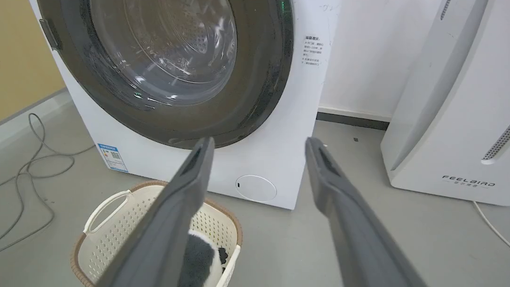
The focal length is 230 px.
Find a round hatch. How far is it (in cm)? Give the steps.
Position in the image: (256, 188)
Edge pixels: (235, 183), (276, 193)
Apparent size = √((276 − 235)² + (193 − 183)²) = 42 px
Actual size ≈ 11.3 cm
Distance = focal length × actual size ÷ apparent size = 230 × 11.3 ÷ 42 = 61.9 cm
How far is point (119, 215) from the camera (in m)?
0.513
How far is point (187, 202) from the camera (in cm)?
7.9
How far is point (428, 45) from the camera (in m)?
0.606
